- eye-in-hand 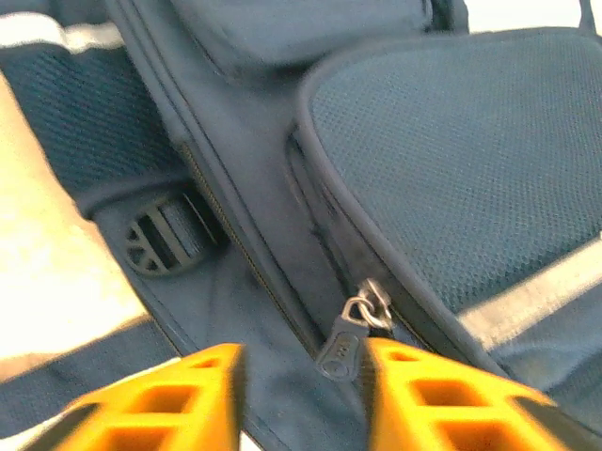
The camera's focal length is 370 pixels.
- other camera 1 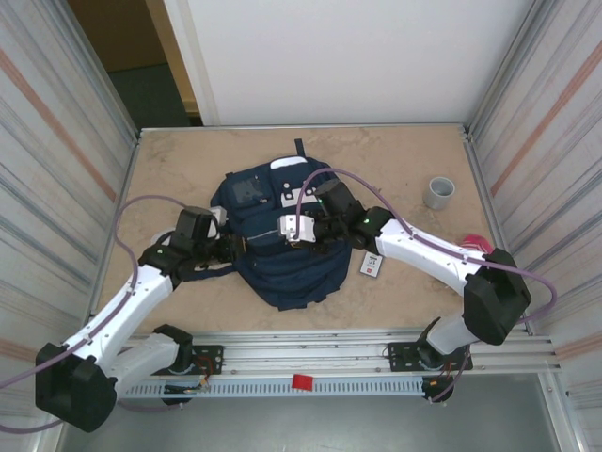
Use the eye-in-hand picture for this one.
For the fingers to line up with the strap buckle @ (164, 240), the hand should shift 6.4 cm left.
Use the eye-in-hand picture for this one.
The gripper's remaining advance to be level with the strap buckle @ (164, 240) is 8.3 cm.
